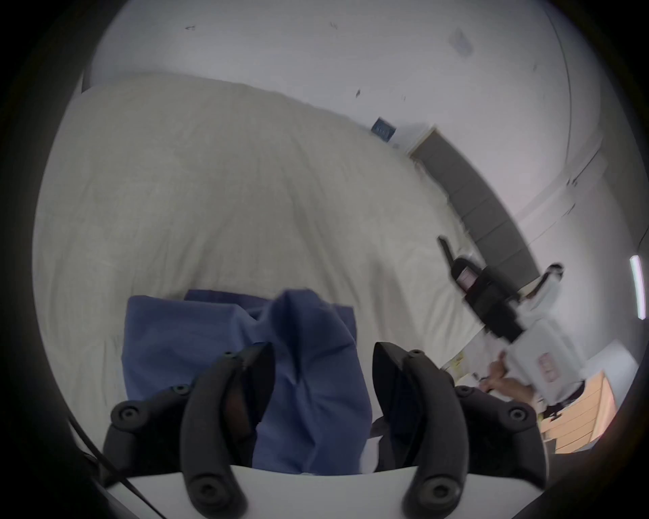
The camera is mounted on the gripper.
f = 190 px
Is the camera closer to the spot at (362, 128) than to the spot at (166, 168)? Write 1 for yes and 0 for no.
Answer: 0
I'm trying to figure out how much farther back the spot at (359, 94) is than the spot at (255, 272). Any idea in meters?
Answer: About 0.624 m.
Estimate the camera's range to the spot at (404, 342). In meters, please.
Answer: About 0.290 m.
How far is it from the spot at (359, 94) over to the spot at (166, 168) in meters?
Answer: About 1.135 m.
